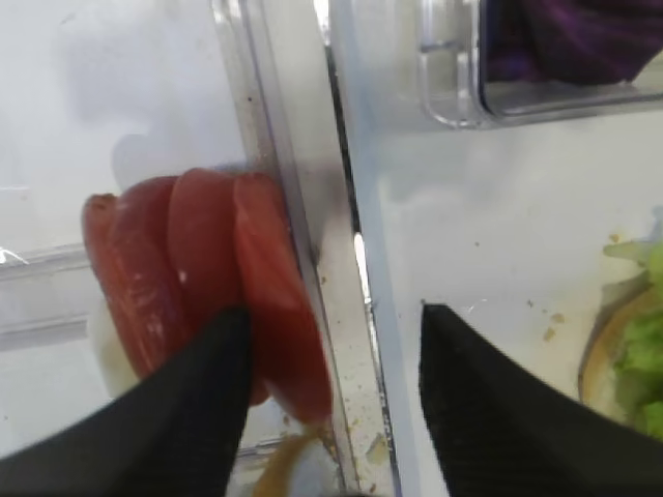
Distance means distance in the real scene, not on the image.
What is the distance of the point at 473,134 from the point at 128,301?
0.12m

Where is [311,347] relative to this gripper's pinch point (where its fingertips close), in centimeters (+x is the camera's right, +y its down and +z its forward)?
(-0.6, 0.2, 0.1)

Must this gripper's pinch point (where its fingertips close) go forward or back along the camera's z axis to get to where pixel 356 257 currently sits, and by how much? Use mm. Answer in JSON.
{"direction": "forward", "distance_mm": 71}

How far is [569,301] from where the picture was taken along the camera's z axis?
195mm

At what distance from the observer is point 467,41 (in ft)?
0.40

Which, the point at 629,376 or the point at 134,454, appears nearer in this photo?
the point at 134,454

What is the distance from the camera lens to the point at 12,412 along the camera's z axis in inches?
8.49

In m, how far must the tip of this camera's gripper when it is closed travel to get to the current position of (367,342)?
0.09

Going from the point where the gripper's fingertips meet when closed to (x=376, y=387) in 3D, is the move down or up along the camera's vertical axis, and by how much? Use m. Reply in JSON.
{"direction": "down", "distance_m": 0.040}

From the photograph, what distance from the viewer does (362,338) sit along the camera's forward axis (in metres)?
0.20

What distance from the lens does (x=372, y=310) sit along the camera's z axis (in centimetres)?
19.8

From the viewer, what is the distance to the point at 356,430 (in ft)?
0.71

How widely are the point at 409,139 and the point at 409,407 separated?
0.11 metres

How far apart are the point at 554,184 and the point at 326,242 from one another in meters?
0.08

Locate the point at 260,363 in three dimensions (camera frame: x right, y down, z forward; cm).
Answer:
(-1.8, 3.6, 13.0)

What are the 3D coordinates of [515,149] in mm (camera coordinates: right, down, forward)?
(64, -26, 178)

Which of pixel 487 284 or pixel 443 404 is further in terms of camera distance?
pixel 487 284

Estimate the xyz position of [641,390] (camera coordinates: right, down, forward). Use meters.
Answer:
(0.109, 0.058, 0.180)

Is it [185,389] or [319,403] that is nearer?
[185,389]

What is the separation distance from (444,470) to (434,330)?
2.7 cm

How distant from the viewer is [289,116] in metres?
0.18

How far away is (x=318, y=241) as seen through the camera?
0.19m

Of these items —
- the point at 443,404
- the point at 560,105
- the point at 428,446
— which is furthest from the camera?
the point at 428,446

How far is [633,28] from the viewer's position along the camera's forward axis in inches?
5.72

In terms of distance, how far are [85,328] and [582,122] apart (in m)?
0.20

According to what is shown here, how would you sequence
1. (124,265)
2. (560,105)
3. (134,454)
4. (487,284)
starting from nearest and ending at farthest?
(134,454) → (124,265) → (560,105) → (487,284)

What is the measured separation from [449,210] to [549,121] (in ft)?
0.15
